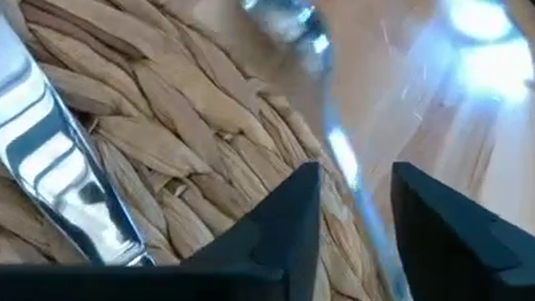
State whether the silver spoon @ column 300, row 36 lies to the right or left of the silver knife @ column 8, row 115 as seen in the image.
Right.
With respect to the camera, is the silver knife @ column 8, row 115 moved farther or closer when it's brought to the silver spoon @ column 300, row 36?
Farther.
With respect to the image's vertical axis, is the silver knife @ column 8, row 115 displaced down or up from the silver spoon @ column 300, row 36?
Down.
